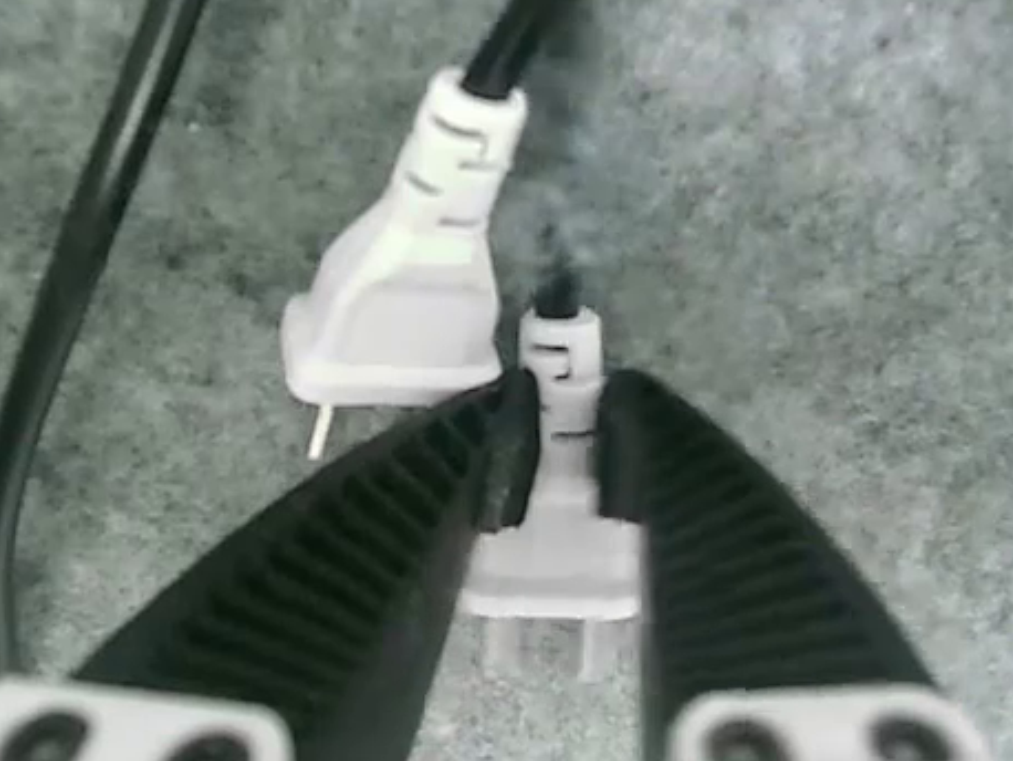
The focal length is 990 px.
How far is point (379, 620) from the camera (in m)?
0.091
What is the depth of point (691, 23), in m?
0.116
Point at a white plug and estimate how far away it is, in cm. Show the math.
Location: (569, 565)
Edges: (548, 618), (584, 308)
Apparent span = sqrt((584 - 548)^2 + (618 - 308)^2) = 312 px
Real span ≈ 4.2 cm
Depth = focal length * real span / apparent span = 990 * 4.2 / 312 = 13.3 cm
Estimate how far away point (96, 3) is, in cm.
11.3
